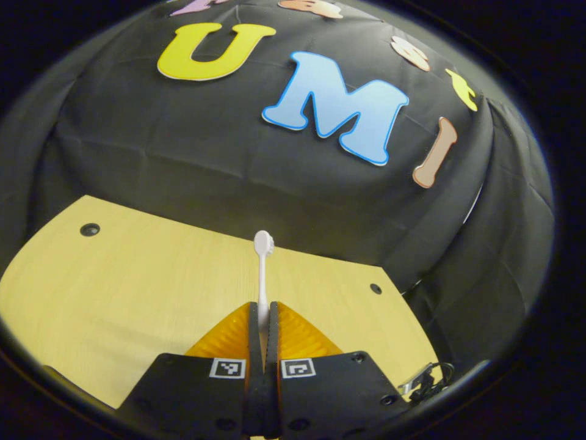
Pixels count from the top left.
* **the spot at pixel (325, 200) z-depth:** 579 mm
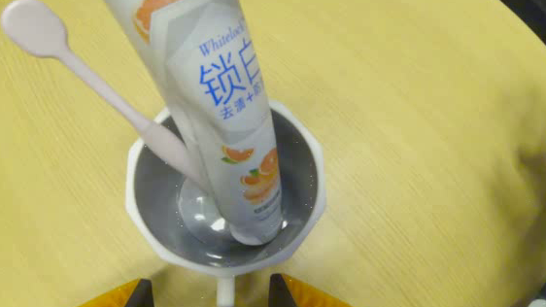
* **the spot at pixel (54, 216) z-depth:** 179 mm
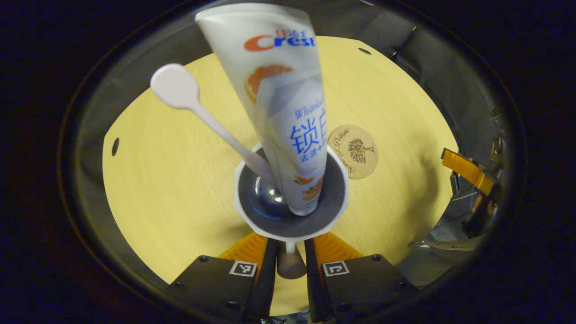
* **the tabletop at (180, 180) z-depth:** 161 mm
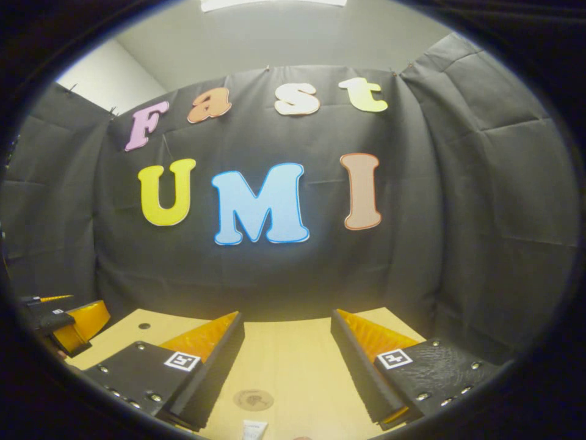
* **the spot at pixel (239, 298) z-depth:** 701 mm
